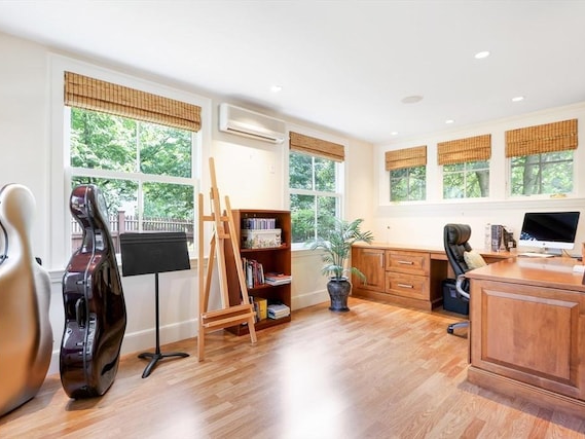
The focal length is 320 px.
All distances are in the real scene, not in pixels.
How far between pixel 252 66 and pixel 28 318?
240 cm

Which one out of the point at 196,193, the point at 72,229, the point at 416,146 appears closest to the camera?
the point at 72,229

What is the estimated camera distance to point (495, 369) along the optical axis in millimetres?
2144

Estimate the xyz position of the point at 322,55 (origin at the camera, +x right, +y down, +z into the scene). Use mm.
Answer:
(234, -1293, 2477)

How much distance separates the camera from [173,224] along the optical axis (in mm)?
3092

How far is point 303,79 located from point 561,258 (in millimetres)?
3048

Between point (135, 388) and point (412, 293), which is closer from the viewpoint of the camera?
point (135, 388)

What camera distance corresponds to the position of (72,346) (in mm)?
1951

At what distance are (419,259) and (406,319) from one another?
32.2 inches

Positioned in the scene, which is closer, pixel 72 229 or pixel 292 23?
pixel 292 23

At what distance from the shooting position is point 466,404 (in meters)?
1.97

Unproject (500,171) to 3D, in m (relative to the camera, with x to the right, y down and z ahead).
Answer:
(2.67, -0.62, 4.07)

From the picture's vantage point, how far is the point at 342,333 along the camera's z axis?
10.4 feet

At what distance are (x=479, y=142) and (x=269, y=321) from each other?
355 cm

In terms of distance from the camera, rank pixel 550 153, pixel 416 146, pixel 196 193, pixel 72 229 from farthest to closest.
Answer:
pixel 416 146 → pixel 550 153 → pixel 196 193 → pixel 72 229

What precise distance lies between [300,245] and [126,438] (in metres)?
2.93

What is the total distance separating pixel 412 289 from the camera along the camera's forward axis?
4.08 metres

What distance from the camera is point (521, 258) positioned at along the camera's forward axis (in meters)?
3.21

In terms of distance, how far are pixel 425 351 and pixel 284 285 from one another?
5.14ft

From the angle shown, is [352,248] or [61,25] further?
[352,248]

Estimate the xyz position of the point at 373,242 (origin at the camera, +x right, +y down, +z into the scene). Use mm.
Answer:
(1329, 368, 5167)

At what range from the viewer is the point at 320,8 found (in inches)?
75.6

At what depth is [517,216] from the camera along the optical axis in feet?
12.9
